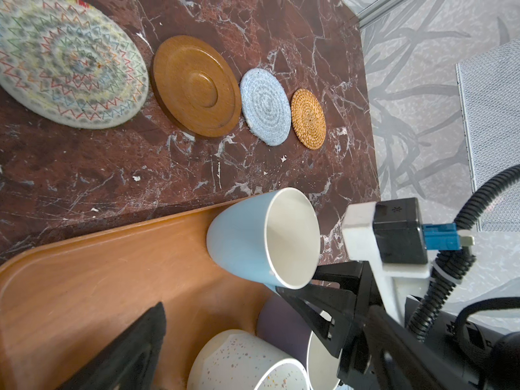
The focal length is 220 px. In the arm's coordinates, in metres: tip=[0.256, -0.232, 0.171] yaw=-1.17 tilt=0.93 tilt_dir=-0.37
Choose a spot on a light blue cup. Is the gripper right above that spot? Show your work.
Light blue cup: pixel (264, 234)
Spot straight below the gripper: (147, 271)
Gap right in the picture: about 0.052 m
Gap up in the picture: about 0.032 m
Picture right, in the arm's axes = (cos(yaw), sin(yaw)) = (cos(-1.17), sin(-1.17)) = (0.390, -0.921)
Picture up, in the arm's axes = (-sin(yaw), cos(yaw)) = (0.921, 0.390)
Move = gap right * picture right + gap up * picture up = 0.052 * (0.390, -0.921) + 0.032 * (0.921, 0.390) = (0.050, -0.035) m
Goal = tip + move = (0.256, -0.232) + (0.050, -0.035) = (0.306, -0.267) m
Distance to move = sqrt(0.050^2 + (-0.035)^2) = 0.061 m
Lined up (within 0.02 m)? 0.061 >= 0.02, so no
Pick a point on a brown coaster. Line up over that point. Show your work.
Brown coaster: pixel (197, 90)
Spot straight below the gripper: (147, 271)
Gap right in the picture: about 0.039 m
Gap up in the picture: about 0.188 m
Picture right, in the arm's axes = (cos(yaw), sin(yaw)) = (cos(-1.17), sin(-1.17)) = (0.390, -0.921)
Picture up, in the arm's axes = (-sin(yaw), cos(yaw)) = (0.921, 0.390)
Move = gap right * picture right + gap up * picture up = 0.039 * (0.390, -0.921) + 0.188 * (0.921, 0.390) = (0.188, 0.037) m
Goal = tip + move = (0.256, -0.232) + (0.188, 0.037) = (0.444, -0.195) m
Distance to move = sqrt(0.188^2 + 0.037^2) = 0.192 m
Lined up to begin with (within 0.02 m)? 0.192 >= 0.02, so no
